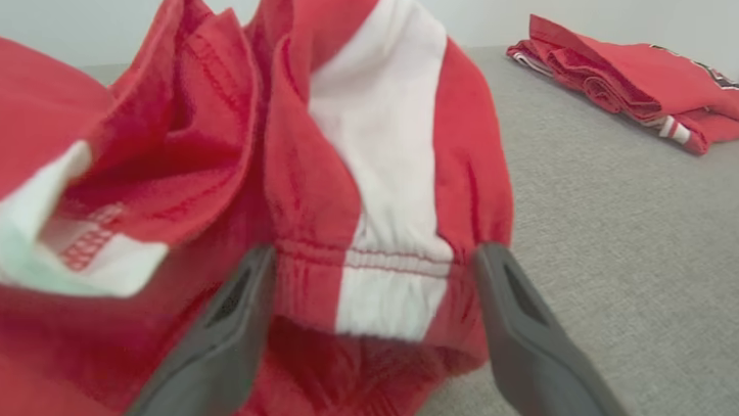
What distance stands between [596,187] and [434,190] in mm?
192

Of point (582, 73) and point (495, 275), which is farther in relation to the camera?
point (582, 73)

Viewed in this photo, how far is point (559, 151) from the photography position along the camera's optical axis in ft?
0.993

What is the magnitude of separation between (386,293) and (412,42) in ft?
0.223

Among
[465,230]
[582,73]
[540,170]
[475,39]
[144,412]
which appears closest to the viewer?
[144,412]

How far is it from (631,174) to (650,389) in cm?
16.5

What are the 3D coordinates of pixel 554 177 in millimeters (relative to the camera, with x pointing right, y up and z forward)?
(103, 17, 276)

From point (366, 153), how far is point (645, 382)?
138mm

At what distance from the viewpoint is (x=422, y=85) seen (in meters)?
0.132

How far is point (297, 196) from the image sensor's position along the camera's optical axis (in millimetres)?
108

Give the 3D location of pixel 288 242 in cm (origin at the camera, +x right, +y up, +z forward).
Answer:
(-1.8, -0.8, 11.0)

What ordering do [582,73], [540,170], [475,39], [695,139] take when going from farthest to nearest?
[475,39] → [582,73] → [695,139] → [540,170]

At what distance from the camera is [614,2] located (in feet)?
2.566

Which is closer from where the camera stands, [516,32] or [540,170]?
[540,170]

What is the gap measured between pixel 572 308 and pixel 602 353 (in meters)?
0.022

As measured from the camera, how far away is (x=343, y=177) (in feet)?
0.362

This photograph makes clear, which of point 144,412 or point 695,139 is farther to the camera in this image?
point 695,139

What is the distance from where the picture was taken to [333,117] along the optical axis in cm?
12.1

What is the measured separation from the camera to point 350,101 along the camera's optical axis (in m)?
0.125

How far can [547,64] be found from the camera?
16.38 inches

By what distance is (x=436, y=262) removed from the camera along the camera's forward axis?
113mm

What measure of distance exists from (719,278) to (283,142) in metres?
0.231

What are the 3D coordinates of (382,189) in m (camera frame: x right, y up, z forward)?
(0.003, 0.004, 0.114)
